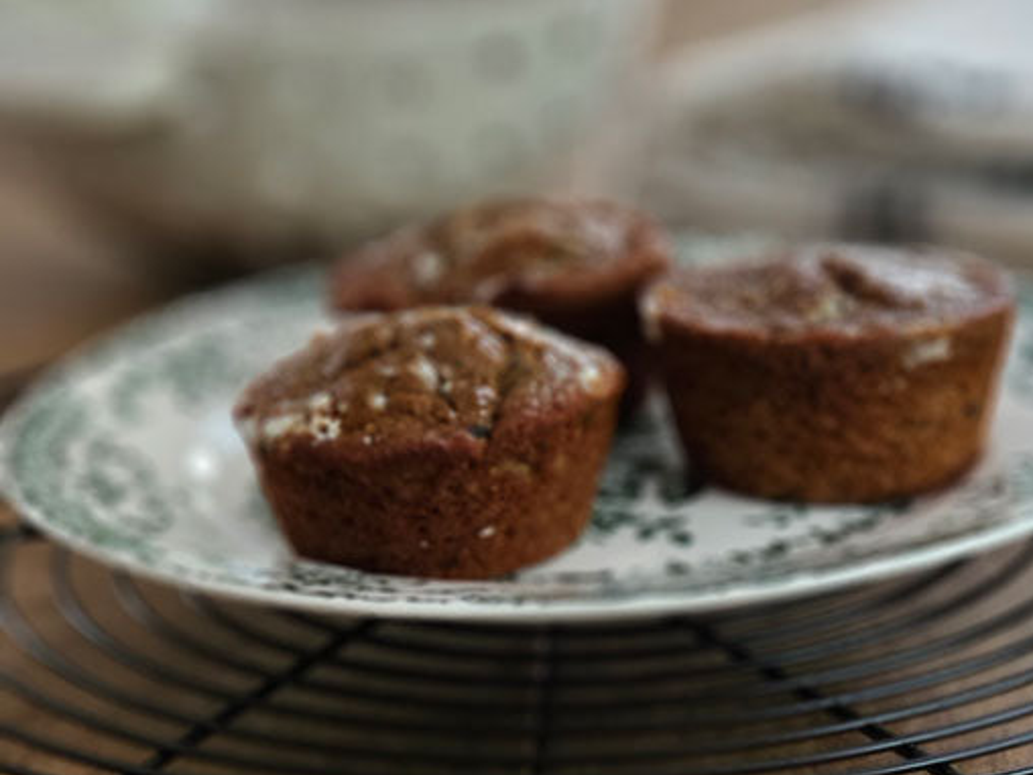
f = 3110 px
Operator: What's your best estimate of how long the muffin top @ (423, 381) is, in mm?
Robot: approximately 69 mm
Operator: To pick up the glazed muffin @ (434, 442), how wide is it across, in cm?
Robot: approximately 6.4 cm
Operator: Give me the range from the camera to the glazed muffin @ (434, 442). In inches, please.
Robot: approximately 21.3 in
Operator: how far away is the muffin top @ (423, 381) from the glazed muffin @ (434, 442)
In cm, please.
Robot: approximately 1.4 cm
